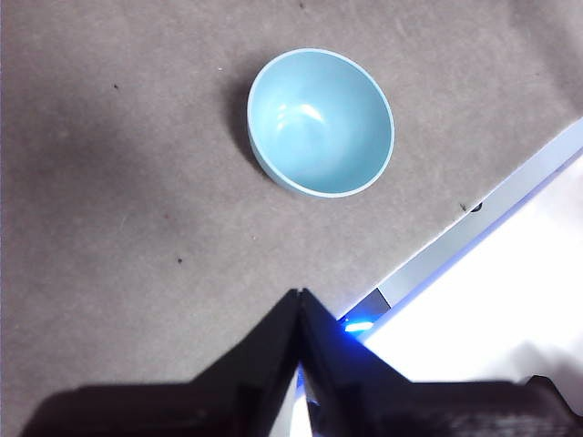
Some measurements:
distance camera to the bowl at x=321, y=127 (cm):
36.7
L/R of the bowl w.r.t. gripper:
right
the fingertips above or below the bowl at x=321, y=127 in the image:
below
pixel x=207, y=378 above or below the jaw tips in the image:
below
